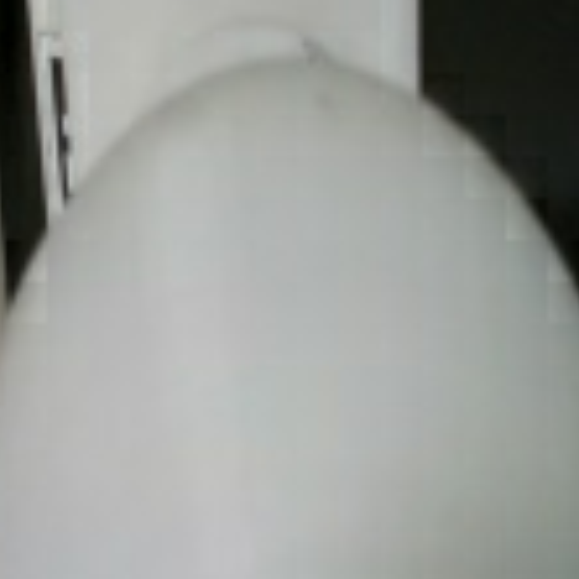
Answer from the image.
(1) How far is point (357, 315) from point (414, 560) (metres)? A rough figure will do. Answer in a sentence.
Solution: Point (357, 315) and point (414, 560) are 0.01 m apart.
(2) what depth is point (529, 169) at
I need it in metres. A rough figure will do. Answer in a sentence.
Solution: In camera coordinates, point (529, 169) has a depth of 0.21 m.
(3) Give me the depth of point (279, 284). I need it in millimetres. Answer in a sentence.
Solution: The distance from the camera to point (279, 284) is 65 mm.
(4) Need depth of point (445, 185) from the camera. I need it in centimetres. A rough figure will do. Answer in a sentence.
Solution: The distance between the lens and point (445, 185) is 7 cm.
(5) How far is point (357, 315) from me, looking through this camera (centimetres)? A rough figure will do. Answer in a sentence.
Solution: The depth of point (357, 315) is 6 cm.
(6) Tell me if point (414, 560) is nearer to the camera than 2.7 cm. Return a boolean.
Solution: False
